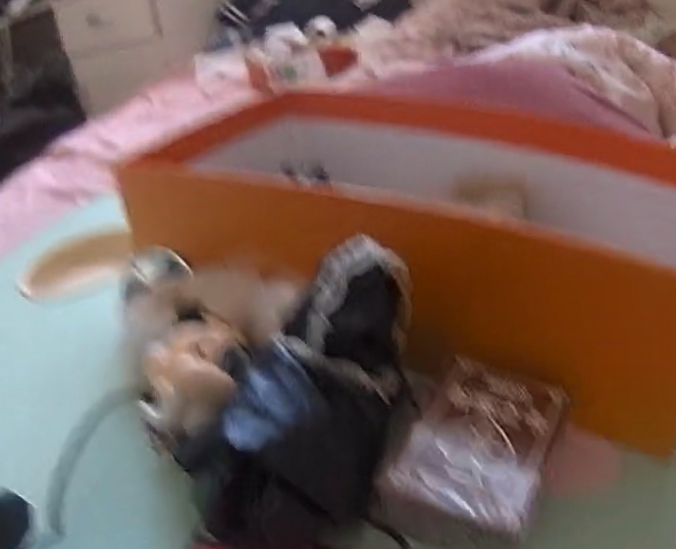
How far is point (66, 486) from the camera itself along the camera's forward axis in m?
0.178

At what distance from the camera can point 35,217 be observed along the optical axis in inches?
33.35

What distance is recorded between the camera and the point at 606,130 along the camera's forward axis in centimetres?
25.0

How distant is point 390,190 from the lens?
321 millimetres

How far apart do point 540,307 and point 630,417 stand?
4.6cm

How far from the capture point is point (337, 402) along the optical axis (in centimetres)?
15.2

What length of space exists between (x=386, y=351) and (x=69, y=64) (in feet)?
5.544

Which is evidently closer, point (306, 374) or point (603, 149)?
point (306, 374)

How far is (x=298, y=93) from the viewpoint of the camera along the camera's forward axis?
332 millimetres

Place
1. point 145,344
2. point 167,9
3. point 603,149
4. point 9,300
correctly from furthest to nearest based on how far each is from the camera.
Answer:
point 167,9 → point 9,300 → point 603,149 → point 145,344

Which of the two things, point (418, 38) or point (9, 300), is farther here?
point (418, 38)

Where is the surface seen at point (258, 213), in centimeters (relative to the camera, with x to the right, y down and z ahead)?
(-2.8, -2.2, 21.4)

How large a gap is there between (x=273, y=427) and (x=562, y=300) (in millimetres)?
87

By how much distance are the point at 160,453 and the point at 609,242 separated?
217 millimetres

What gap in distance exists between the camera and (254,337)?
0.198m

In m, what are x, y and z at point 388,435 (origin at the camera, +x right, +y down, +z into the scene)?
(0.014, 0.044, 0.160)

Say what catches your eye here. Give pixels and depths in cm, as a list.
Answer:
- black pouch (298, 418): 14.6 cm
- brown wrapped packet (465, 457): 15.1 cm

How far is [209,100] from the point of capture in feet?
3.838
